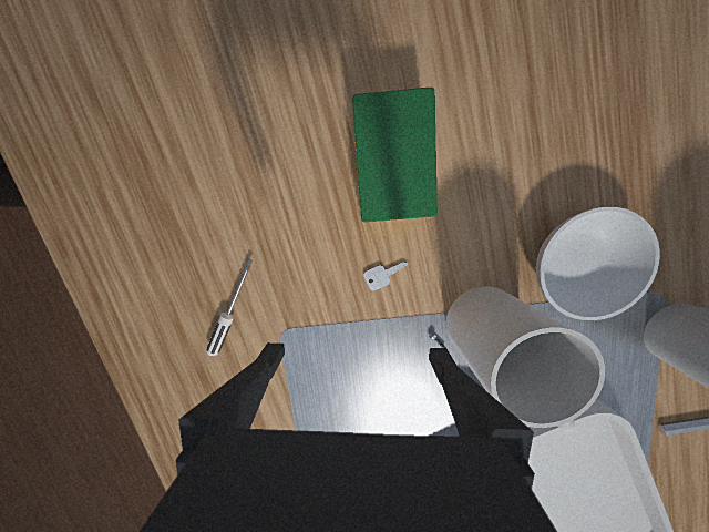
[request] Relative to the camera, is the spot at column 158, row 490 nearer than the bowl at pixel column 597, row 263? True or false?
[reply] false
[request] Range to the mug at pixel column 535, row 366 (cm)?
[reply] 21.3
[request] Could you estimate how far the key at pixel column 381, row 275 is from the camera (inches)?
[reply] 9.5
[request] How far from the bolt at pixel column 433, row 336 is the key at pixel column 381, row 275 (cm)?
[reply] 7.4
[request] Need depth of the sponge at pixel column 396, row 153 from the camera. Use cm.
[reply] 19.1
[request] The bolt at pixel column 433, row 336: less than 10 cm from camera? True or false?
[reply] false
